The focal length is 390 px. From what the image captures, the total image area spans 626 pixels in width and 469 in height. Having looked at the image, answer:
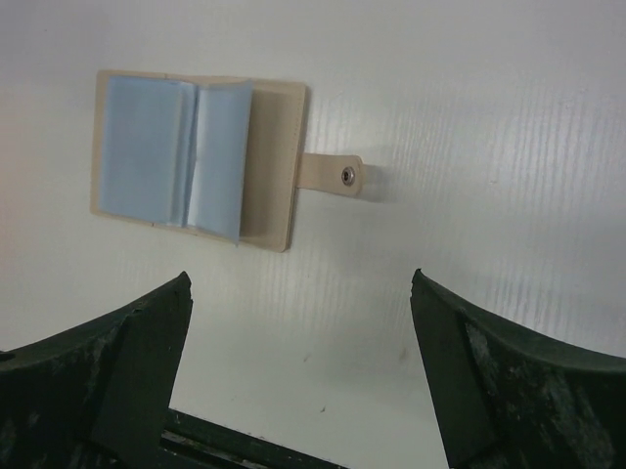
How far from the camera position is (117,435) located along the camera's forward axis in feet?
0.307

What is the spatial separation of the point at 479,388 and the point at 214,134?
212 millimetres

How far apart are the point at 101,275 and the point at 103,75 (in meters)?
0.148

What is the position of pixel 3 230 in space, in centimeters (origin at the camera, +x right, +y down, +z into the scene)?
(-26.4, -0.6, 32.0)

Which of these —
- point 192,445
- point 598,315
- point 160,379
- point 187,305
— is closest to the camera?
point 160,379

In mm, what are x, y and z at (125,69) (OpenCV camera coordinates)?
(-134, -118, 268)

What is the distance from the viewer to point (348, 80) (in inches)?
8.77

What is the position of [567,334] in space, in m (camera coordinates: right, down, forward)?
(0.135, 0.053, 0.203)

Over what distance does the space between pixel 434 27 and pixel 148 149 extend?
19.4 cm

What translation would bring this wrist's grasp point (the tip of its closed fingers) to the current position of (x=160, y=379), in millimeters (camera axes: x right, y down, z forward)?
(-42, 25, -30)

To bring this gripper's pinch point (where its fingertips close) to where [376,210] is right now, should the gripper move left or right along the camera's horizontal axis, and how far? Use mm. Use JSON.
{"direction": "right", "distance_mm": 42}

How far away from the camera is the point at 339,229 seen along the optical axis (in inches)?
9.20

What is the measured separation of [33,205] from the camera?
30.7cm

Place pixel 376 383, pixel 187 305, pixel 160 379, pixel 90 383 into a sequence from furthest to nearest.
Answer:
pixel 376 383 > pixel 187 305 > pixel 160 379 > pixel 90 383

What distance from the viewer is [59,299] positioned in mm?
310

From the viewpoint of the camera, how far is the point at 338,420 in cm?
24.9

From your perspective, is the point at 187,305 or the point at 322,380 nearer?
the point at 187,305

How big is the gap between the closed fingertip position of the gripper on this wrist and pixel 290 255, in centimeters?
9.7

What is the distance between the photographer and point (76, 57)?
0.915 ft

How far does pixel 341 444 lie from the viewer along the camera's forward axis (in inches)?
9.83

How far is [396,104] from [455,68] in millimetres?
35

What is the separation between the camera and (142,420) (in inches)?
4.19

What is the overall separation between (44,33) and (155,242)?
0.591 feet

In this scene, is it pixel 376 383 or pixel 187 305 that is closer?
pixel 187 305

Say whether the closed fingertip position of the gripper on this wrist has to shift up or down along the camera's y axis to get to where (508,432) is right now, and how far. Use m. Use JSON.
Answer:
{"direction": "down", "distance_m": 0.019}

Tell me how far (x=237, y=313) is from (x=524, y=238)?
18.2 cm
